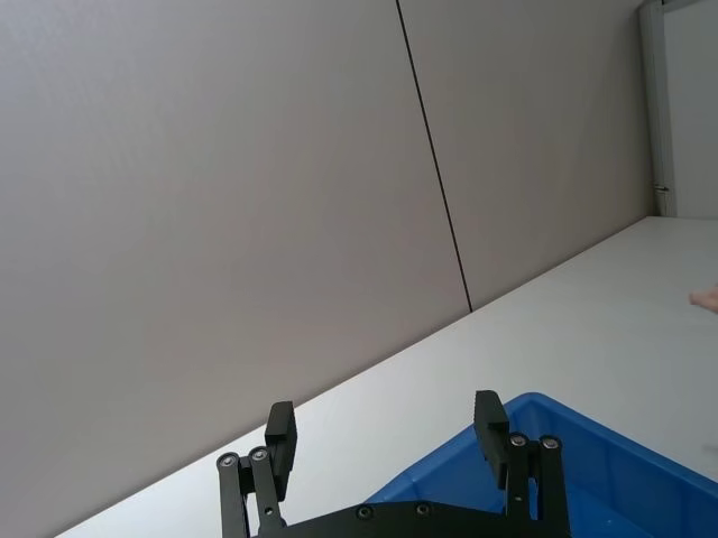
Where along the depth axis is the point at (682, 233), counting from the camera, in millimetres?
696

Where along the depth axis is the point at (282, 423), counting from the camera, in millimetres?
162

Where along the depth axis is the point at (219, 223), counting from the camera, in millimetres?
476

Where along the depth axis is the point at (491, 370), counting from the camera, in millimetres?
508

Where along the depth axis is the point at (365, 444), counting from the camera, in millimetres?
448

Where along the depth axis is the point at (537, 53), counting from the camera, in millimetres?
626

